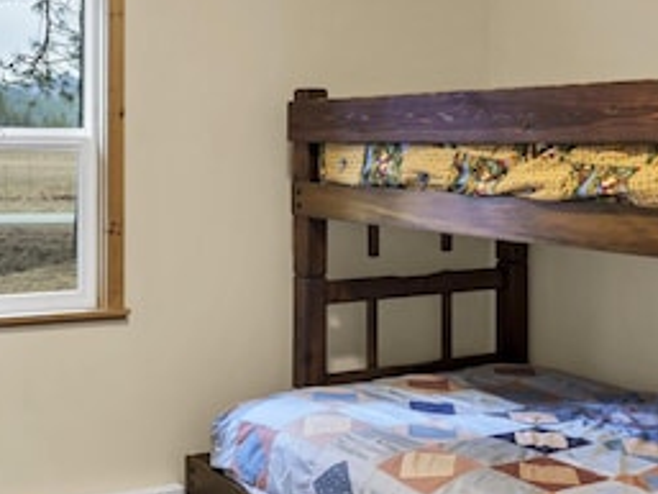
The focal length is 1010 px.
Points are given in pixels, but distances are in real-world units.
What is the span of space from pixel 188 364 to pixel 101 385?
1.02 ft

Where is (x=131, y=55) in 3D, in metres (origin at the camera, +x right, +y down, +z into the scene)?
(-0.62, -0.61, 3.11)

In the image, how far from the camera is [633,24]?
350 centimetres

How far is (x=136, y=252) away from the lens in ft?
10.4

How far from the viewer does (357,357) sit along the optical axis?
12.1 ft

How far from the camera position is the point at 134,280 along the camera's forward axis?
3.17 meters

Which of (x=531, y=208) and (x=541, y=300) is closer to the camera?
(x=531, y=208)

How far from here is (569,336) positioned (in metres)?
3.86

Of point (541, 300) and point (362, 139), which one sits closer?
point (362, 139)

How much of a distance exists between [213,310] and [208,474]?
1.78ft

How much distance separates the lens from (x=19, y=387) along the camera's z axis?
9.76ft

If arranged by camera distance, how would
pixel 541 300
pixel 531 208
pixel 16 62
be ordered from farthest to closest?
pixel 541 300 > pixel 16 62 > pixel 531 208

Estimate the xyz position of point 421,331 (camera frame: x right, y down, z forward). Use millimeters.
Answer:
(322, 304, 3860)

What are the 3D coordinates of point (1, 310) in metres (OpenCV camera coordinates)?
(-1.00, 0.20, 3.00)

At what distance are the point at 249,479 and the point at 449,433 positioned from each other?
569 millimetres

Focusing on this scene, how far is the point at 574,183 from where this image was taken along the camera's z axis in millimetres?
2408

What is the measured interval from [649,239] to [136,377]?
5.34 feet

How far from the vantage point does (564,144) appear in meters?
2.46

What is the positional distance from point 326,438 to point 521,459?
19.3 inches

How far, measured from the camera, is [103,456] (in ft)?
10.3

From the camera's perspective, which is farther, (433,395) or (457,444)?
(433,395)

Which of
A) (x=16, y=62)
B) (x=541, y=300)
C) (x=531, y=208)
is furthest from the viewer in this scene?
(x=541, y=300)

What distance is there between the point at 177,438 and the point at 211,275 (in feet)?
1.78
